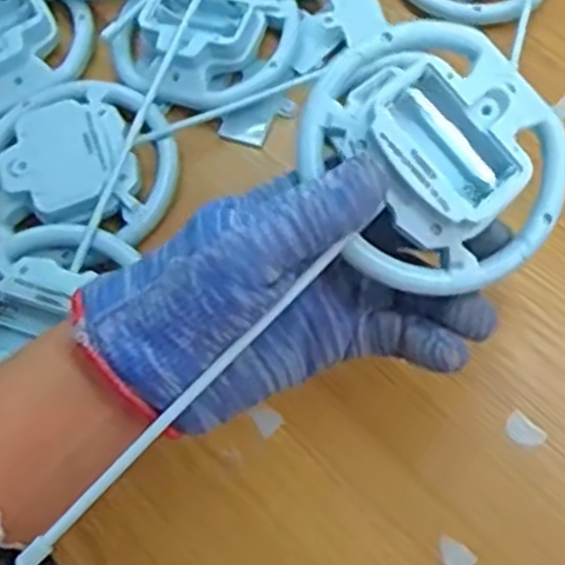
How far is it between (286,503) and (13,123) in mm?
239

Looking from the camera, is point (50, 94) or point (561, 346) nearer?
point (561, 346)

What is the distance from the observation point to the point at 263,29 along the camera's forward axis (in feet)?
1.492

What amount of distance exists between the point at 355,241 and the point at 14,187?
19.9 cm

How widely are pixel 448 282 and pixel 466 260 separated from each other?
1.1 centimetres

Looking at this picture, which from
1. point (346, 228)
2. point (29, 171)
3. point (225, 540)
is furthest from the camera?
point (29, 171)

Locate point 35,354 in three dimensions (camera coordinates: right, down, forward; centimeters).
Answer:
(-8.7, 2.4, 31.0)

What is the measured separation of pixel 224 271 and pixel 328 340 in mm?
70

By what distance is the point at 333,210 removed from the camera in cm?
28.3

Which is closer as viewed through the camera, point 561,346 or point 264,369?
point 264,369

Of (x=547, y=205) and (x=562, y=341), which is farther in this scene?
(x=562, y=341)

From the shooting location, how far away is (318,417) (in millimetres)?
394

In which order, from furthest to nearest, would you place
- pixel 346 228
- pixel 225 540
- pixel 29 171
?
1. pixel 29 171
2. pixel 225 540
3. pixel 346 228

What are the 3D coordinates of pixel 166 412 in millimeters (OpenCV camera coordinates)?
(-39, 44, 297)

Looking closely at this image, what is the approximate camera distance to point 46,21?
46.4 centimetres

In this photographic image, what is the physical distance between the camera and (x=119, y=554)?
1.236ft

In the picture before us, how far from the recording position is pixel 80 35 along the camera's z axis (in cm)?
47.2

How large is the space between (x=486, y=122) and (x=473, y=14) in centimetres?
18.0

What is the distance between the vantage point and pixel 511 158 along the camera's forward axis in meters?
0.296

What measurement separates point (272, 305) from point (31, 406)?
0.091 meters

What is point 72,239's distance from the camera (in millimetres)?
414

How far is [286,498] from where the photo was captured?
1.259 ft

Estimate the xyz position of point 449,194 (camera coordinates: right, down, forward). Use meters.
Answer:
(0.060, -0.032, 0.292)
